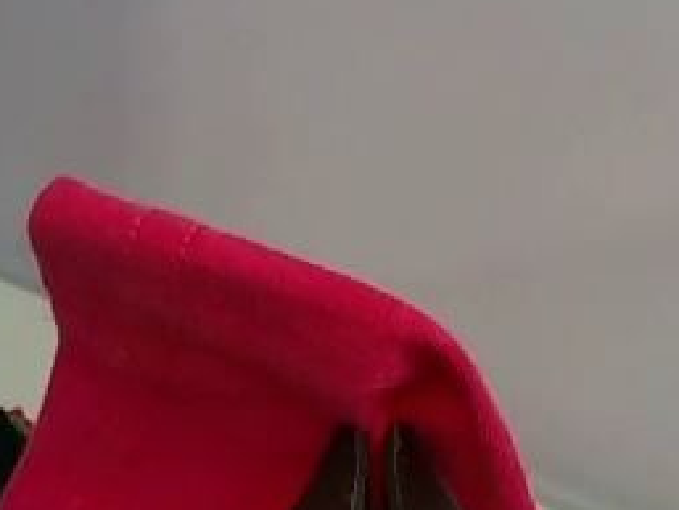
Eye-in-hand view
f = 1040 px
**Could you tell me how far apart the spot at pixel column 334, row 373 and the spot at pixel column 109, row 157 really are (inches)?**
26.4

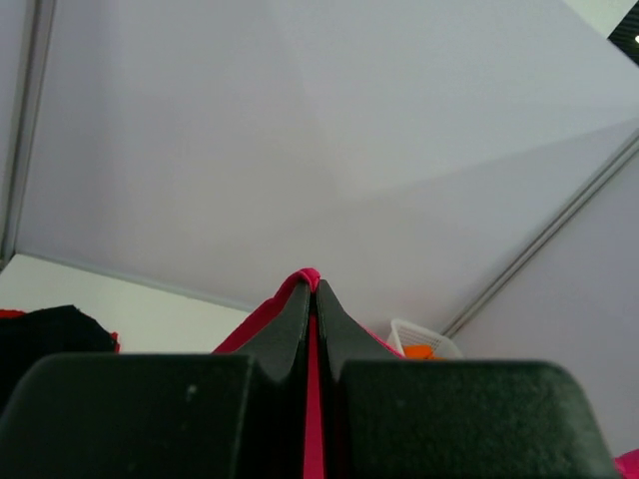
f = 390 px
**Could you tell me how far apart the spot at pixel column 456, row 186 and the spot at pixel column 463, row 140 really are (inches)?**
4.6

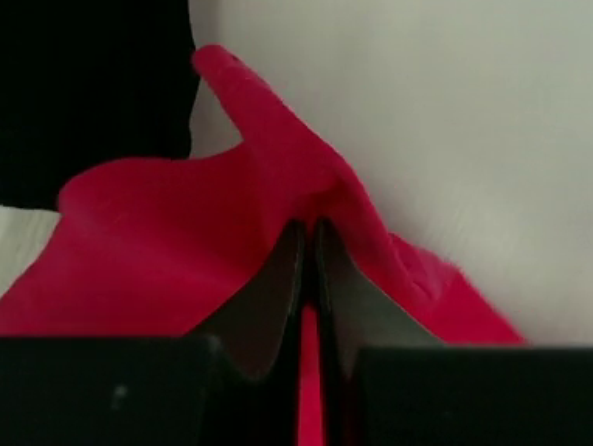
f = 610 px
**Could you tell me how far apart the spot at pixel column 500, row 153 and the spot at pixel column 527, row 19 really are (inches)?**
2.7

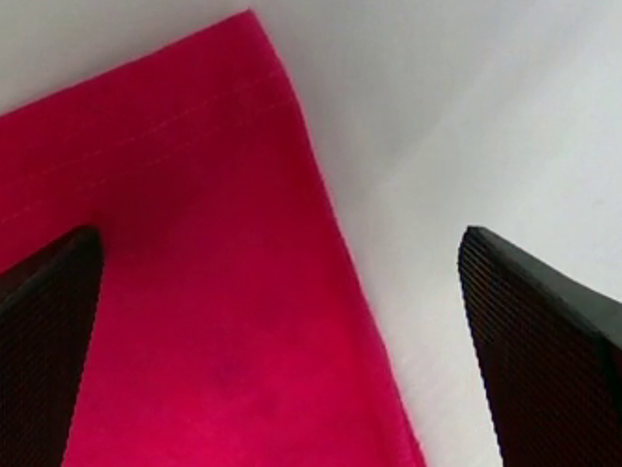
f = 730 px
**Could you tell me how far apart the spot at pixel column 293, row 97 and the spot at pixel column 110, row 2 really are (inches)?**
1.6

